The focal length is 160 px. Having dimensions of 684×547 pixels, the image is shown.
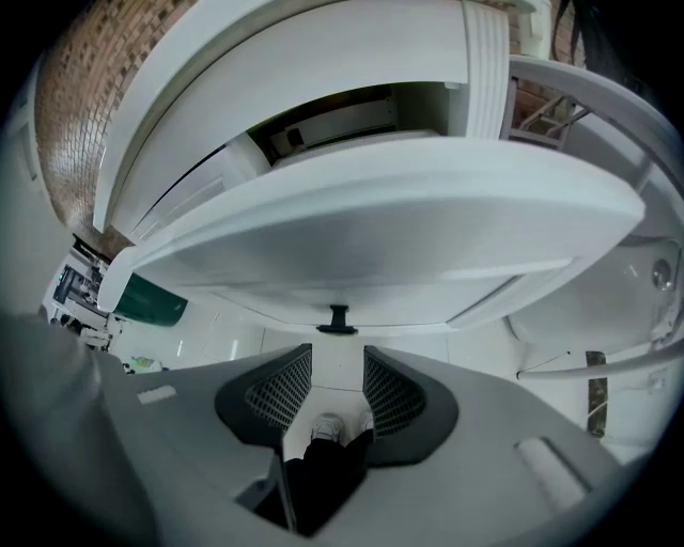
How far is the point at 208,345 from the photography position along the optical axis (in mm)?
759

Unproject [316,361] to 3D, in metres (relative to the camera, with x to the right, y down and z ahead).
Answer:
(-0.103, 0.374, 0.597)

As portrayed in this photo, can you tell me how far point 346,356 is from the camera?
0.582 meters

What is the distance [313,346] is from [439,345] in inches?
19.52

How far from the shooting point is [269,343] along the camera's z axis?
0.679 m

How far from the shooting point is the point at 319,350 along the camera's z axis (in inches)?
24.25

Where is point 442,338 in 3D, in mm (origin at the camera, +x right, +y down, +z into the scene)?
(377, 258, 520)

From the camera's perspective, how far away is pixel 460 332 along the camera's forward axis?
51.0cm

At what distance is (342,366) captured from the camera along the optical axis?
1.859ft

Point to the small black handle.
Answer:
[338, 319]

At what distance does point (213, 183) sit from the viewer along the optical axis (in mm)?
199

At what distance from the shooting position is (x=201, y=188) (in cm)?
20.4

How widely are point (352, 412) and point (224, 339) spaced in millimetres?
762
